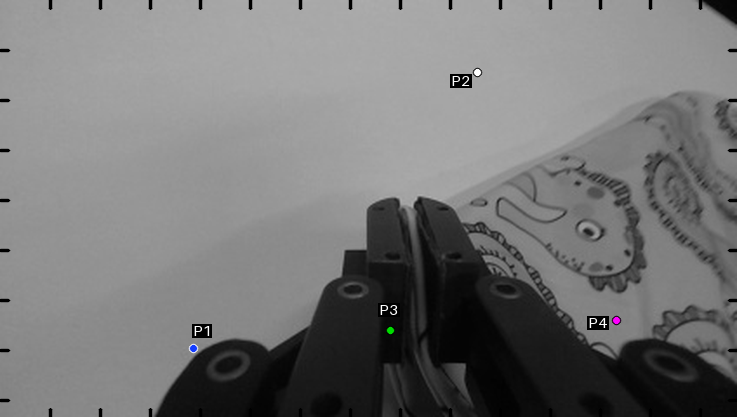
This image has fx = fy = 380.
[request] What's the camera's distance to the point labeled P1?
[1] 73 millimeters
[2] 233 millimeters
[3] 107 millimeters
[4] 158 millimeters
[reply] [3]
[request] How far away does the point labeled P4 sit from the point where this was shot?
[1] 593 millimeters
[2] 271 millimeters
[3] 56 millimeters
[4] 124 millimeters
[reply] [4]
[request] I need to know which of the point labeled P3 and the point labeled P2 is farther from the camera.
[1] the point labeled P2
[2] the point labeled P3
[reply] [1]
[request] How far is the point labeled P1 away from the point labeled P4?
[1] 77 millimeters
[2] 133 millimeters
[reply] [2]
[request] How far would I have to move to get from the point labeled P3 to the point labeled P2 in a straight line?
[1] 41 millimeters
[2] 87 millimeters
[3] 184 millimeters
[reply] [3]
